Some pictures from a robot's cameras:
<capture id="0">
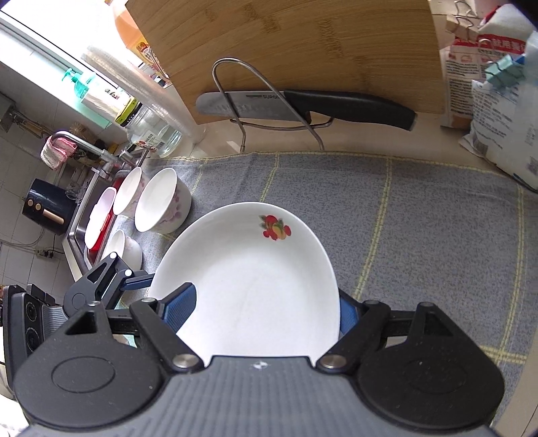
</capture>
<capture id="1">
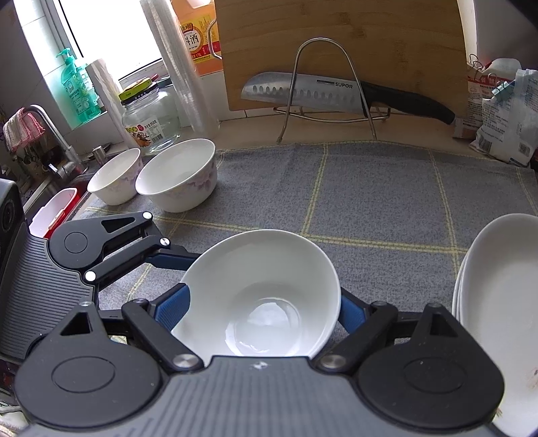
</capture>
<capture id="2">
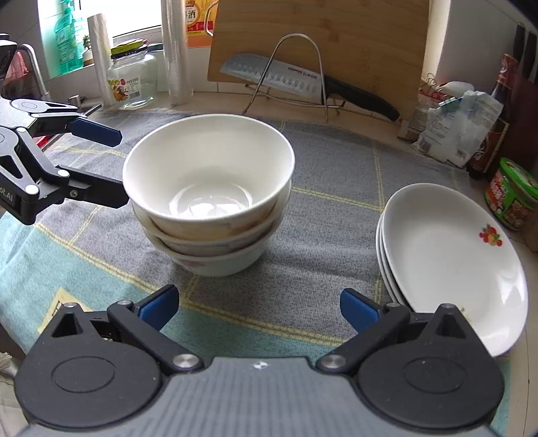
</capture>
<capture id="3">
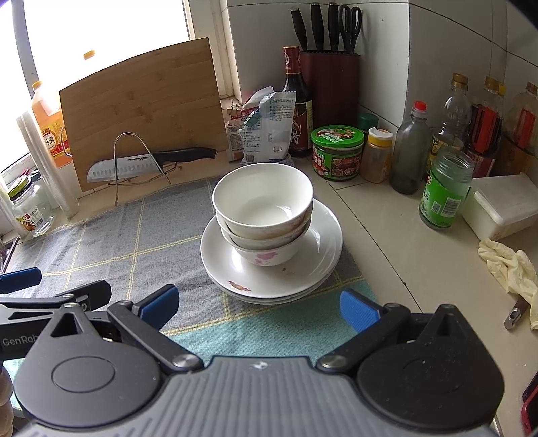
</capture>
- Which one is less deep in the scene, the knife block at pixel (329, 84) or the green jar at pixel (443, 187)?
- The green jar, by the look of it.
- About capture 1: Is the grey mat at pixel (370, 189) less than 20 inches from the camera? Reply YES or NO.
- YES
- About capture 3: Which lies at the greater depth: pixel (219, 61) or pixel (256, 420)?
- I think pixel (219, 61).
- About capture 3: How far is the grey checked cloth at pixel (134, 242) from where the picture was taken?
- 16.2 inches from the camera.
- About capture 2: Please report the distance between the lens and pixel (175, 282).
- About 7.8 inches from the camera.
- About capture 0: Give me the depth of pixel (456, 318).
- I'd estimate 5.8 inches.
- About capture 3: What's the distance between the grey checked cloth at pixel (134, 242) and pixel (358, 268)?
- They're about 14.7 inches apart.
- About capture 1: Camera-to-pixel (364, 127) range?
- I'd estimate 13.3 inches.
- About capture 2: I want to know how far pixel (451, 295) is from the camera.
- It's 6.6 inches away.
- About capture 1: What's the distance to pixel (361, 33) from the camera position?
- 9.0 inches from the camera.
